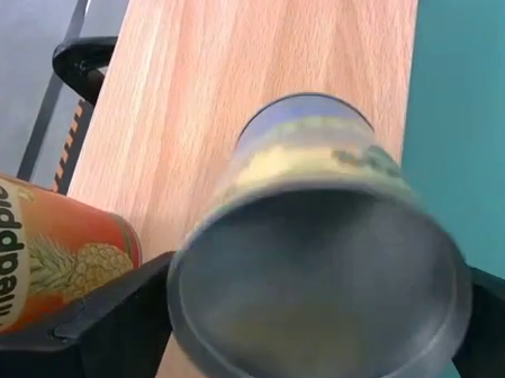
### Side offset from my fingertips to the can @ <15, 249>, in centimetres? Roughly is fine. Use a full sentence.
To line the gripper up with the can @ <15, 249>, it needs to move 10 centimeters to the left.

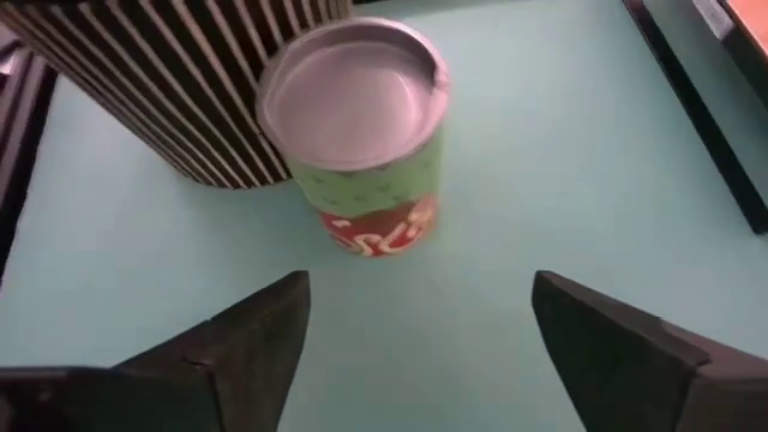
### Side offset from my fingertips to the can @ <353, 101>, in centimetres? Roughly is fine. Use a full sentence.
To line the gripper up with the can @ <353, 101>, it needs to move 2 centimeters to the left.

